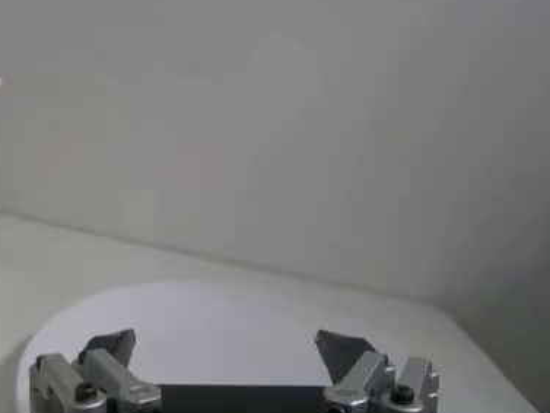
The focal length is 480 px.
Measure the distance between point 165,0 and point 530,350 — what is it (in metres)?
0.628

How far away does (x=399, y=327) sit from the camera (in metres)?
0.549

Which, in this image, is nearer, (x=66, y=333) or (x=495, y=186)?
(x=66, y=333)

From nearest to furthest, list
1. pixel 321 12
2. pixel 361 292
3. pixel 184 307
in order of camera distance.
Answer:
pixel 184 307, pixel 321 12, pixel 361 292

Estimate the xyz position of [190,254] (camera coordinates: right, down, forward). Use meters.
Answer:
(-0.111, 0.062, 0.608)

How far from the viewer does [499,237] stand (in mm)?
618

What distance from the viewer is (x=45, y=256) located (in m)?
0.495

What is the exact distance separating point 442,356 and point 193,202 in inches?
12.87

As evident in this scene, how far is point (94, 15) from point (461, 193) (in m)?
0.487

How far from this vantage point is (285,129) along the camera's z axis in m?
0.581

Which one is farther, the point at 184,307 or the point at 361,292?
the point at 361,292

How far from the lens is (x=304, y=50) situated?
22.15 inches

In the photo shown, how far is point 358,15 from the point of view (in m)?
0.556

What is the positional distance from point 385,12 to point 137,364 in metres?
0.452

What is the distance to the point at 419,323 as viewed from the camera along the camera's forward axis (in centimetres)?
57.3

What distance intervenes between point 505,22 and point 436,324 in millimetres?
342

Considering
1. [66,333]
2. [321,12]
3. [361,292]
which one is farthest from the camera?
[361,292]

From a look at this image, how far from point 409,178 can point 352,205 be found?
0.236 feet

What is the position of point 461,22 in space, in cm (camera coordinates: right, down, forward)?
(19.9, -19.9, 56.0)

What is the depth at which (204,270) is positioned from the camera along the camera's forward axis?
57.2 centimetres

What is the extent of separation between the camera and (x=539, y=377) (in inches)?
26.06

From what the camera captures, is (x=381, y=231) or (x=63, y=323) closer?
(x=63, y=323)

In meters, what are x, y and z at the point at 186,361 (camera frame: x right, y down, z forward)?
(-0.070, 0.121, 0.362)
